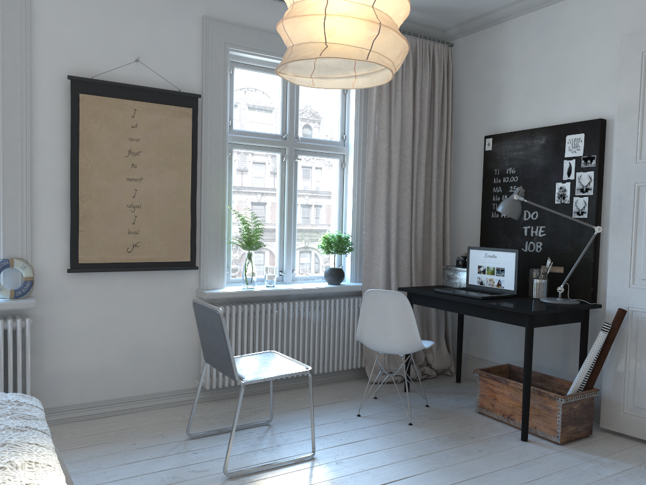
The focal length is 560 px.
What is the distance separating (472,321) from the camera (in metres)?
4.49

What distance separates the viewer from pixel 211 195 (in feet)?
12.2

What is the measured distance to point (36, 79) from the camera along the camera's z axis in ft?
10.4

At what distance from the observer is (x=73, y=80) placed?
3216 millimetres

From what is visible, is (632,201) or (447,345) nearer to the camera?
(632,201)

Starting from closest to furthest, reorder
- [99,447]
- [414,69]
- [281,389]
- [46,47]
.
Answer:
[99,447] < [46,47] < [281,389] < [414,69]

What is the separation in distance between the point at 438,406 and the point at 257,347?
1.29 metres

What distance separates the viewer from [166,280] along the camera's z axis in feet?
11.9

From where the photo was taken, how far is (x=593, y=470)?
283 cm

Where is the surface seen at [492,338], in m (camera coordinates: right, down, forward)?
(1.31, 0.66, 4.32)

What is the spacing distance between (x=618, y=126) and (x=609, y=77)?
0.43m

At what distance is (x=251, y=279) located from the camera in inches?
149

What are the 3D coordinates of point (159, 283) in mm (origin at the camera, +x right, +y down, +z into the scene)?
(-1051, 199, 3590)

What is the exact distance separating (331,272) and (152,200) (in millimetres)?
1384

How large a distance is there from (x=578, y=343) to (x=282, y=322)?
1.99 m

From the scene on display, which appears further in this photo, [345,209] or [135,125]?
[345,209]

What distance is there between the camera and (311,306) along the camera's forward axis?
404 centimetres

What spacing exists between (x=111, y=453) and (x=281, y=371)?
0.98 metres

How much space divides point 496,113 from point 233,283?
236cm

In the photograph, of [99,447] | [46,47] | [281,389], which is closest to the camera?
[99,447]

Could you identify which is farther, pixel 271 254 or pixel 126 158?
pixel 271 254

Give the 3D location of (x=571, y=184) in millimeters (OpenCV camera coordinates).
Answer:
(1630, -451, 3672)

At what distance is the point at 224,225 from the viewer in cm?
378
